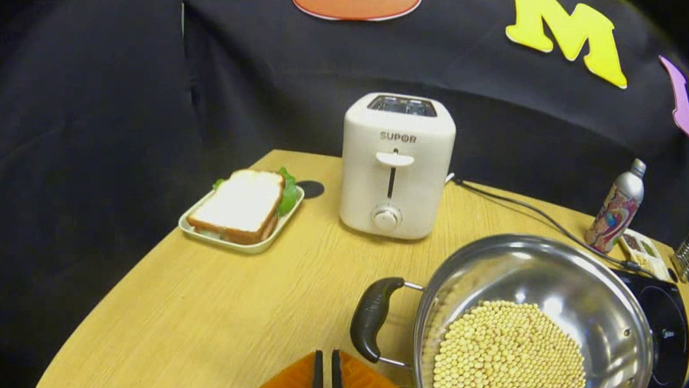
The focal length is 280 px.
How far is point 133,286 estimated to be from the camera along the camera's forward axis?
22.4 cm

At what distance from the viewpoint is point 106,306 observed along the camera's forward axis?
19.2cm

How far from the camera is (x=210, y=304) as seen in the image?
0.720 feet

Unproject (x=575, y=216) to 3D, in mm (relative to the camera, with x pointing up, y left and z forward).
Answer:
(-23, -442, 398)

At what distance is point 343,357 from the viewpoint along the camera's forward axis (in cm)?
11.9

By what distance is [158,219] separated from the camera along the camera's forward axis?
553mm

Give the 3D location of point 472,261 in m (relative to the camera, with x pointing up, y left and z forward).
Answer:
(-0.060, -0.108, 0.208)

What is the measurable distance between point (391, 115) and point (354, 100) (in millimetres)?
315

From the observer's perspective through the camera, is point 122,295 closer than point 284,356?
No

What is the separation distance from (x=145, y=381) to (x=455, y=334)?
27.7cm

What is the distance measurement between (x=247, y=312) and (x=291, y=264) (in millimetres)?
75

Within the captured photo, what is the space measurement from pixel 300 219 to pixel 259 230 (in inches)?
3.03

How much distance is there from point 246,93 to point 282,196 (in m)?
0.389

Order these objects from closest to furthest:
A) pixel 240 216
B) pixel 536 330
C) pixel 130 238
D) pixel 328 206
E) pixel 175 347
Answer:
pixel 175 347, pixel 536 330, pixel 240 216, pixel 328 206, pixel 130 238

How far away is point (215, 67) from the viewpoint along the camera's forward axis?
543 mm

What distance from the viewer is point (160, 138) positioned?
1.704 feet

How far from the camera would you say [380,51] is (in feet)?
1.633

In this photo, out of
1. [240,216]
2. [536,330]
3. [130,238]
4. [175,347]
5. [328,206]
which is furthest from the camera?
[130,238]

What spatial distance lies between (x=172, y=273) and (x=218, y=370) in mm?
138

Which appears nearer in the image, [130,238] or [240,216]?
[240,216]

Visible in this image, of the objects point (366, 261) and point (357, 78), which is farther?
point (357, 78)

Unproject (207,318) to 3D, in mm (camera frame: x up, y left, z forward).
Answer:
(-123, 125, 205)

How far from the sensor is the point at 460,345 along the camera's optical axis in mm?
189
